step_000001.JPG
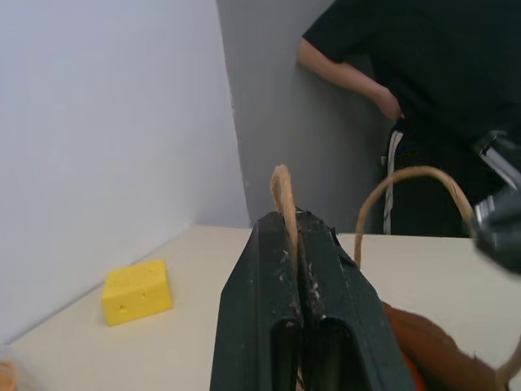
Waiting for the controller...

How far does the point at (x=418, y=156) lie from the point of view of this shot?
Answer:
About 88 centimetres
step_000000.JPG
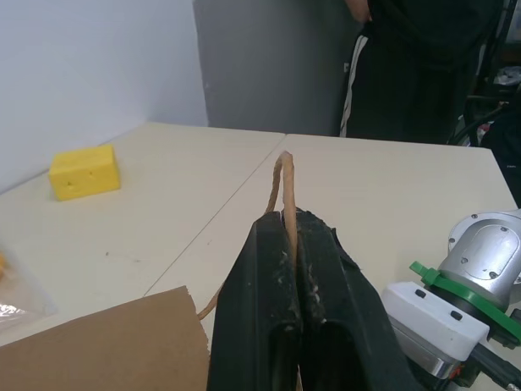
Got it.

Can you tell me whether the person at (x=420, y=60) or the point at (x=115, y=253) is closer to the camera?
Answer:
The point at (x=115, y=253)
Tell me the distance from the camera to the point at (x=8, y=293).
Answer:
About 36 centimetres
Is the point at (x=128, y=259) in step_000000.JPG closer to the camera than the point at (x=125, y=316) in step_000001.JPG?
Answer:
Yes
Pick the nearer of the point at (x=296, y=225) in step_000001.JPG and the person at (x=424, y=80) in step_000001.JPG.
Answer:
The point at (x=296, y=225) in step_000001.JPG
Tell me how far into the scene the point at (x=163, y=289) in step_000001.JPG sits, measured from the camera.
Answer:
About 51 centimetres
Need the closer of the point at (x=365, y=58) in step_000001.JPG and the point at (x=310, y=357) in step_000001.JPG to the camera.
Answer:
The point at (x=310, y=357) in step_000001.JPG
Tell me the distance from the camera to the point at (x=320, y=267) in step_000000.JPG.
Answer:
About 7 centimetres
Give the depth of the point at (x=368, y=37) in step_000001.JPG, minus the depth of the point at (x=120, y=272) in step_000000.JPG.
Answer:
45 centimetres
